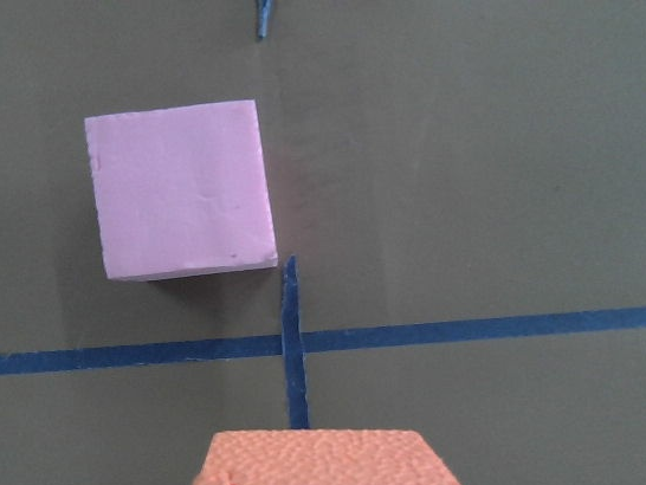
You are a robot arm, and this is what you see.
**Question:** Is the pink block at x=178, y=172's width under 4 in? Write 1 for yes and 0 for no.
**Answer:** 1

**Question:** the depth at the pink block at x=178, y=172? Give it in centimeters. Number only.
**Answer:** 19.8

